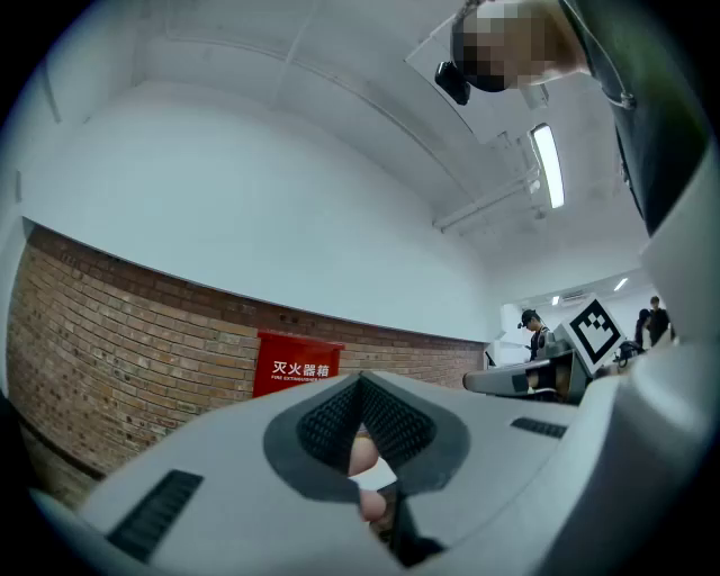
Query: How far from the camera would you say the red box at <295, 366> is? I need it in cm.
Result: Roughly 58.5cm.
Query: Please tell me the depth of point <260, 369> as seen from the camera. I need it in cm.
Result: Roughly 51.4cm.
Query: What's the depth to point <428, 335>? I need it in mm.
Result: Roughly 1650mm.
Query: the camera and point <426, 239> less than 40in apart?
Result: No.
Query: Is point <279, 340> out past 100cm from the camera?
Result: No.
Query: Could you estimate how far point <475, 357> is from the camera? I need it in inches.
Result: Roughly 89.9in.
